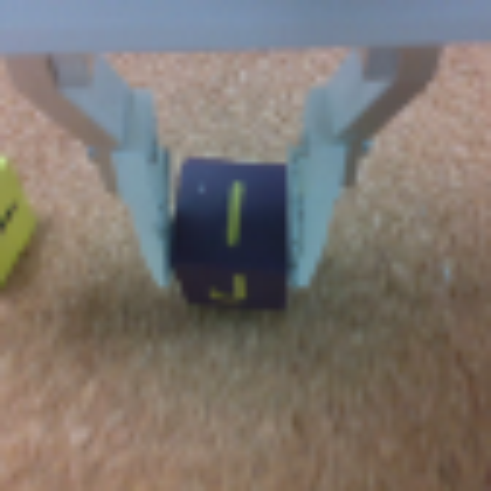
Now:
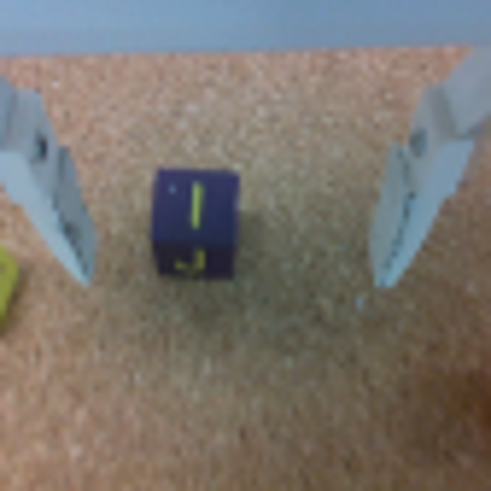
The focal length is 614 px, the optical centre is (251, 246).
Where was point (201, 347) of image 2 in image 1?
[245, 317]
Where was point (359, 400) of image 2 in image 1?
[452, 387]
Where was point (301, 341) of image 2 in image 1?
[371, 315]
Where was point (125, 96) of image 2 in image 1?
[170, 64]
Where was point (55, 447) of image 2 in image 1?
[54, 427]
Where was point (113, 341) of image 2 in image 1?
[137, 307]
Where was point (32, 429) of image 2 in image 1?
[27, 405]
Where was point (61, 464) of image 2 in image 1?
[59, 449]
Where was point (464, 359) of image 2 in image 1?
out of view
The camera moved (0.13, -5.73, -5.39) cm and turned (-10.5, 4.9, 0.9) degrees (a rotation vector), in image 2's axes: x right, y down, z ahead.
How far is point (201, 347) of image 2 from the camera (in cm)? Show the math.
Same point in image 1: (245, 317)
Lens distortion: small
With the camera's turn undone = (245, 317) rotated by (10.5, -4.9, -0.9) degrees = (193, 205)
Disparity in y = 205 − 347 = -142 px
Pixels from centre = 205 − 246 = -41 px
Depth = (focal length × move down − pixels from centre × move ahead) / disparity = (614 × (-5.73) − (-41) × (-5.39)) / (-142) = (-3518.22 − 220.99) / (-142) = -3739.21 / (-142) = 26.3 cm
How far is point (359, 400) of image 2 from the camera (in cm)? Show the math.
Same point in image 1: (452, 387)
Lens distortion: small
With the camera's turn undone = (452, 387) rotated by (10.5, -4.9, -0.9) degrees = (392, 268)
Disparity in y = 268 − 400 = -132 px
Pixels from centre = 268 − 246 = 22 px
Depth = (focal length × move down − pixels from centre × move ahead) / disparity = (614 × (-5.73) − 22 × (-5.39)) / (-132) = (-3518.22 − (-118.58)) / (-132) = -3399.64 / (-132) = 25.8 cm
